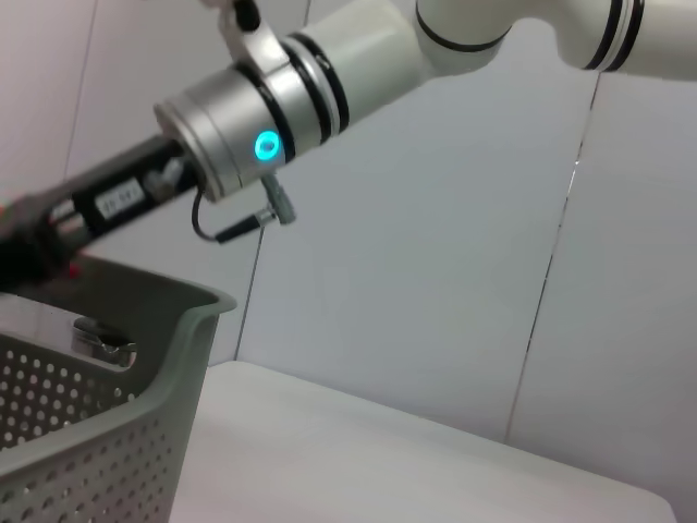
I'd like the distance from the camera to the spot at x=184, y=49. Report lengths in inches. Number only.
27.2

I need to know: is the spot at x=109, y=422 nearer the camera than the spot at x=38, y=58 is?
yes

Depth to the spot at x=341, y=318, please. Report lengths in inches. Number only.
36.2

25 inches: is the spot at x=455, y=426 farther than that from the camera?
yes

